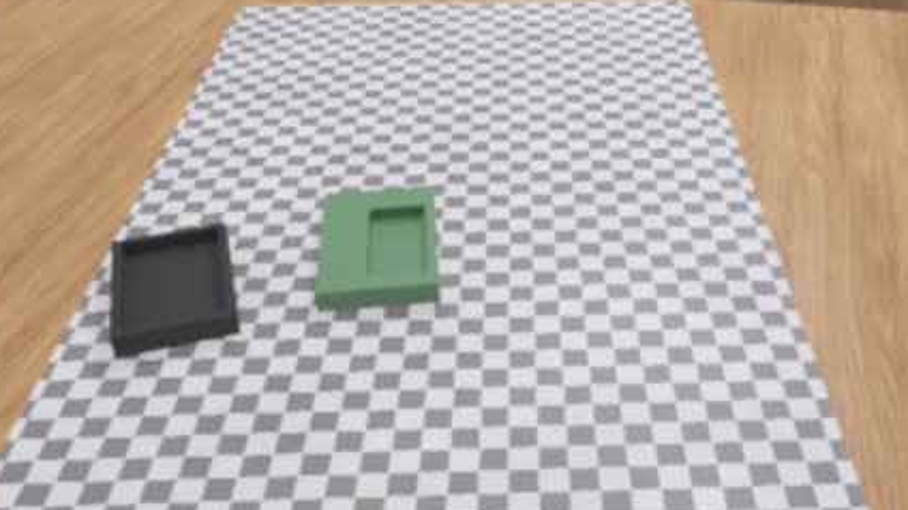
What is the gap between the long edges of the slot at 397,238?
1.2 inches.
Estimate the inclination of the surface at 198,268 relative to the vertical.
90°.
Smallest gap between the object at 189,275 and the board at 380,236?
1.4 inches.
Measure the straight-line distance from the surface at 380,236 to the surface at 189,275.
3.8 inches.
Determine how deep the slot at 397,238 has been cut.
0.3 inches.
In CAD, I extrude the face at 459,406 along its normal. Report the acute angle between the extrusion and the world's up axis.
0°.
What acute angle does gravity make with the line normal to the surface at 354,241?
0°.
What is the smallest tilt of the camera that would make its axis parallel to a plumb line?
54°.
